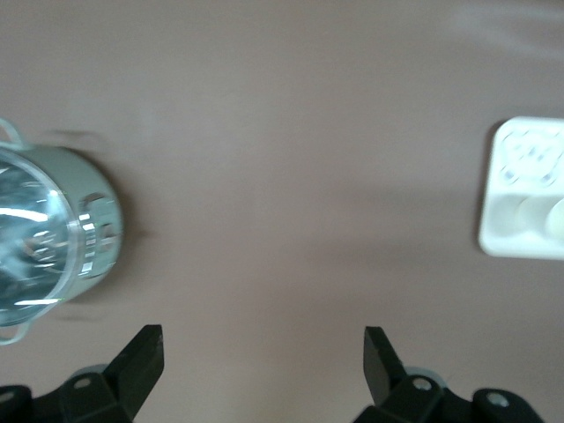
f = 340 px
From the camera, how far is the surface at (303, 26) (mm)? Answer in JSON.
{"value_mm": 523}
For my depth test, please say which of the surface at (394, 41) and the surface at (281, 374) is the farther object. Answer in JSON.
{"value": "surface at (281, 374)"}
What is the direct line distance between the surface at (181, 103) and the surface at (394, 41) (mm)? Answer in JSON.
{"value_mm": 346}
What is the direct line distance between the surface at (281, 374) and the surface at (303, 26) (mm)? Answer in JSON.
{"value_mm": 584}
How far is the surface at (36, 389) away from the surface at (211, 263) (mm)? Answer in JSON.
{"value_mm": 404}
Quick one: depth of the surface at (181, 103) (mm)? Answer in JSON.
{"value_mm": 541}
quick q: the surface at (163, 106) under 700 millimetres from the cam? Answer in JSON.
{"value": true}
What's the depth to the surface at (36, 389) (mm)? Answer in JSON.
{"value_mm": 618}
